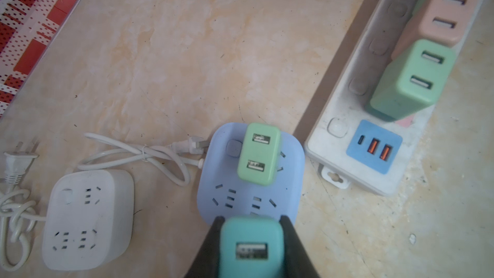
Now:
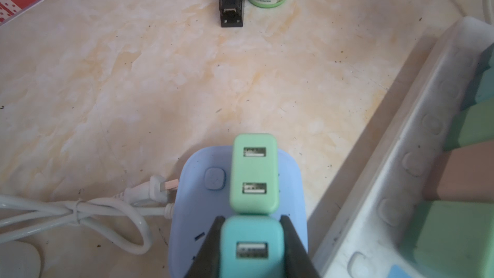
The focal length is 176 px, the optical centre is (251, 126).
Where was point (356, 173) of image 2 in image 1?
[338, 73]
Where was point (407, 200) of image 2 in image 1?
[373, 74]
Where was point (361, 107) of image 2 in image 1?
[340, 19]
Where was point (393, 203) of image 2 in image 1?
[361, 79]
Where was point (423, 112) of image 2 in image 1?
[388, 1]
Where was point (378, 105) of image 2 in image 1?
[356, 12]
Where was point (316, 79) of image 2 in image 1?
[299, 6]
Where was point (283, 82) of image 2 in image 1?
[270, 18]
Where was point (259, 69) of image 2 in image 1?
[249, 12]
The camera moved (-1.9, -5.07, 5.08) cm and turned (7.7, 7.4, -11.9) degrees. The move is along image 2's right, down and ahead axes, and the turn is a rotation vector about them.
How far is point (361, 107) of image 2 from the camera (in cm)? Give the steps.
Match in image 1: (340, 19)
Lens distortion: small, but non-square pixels can throw off triangulation
Depth ≈ 18.9 cm
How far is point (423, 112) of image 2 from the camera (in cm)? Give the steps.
Match in image 1: (388, 1)
Lens distortion: small, but non-square pixels can throw off triangulation
Depth ≈ 15.3 cm
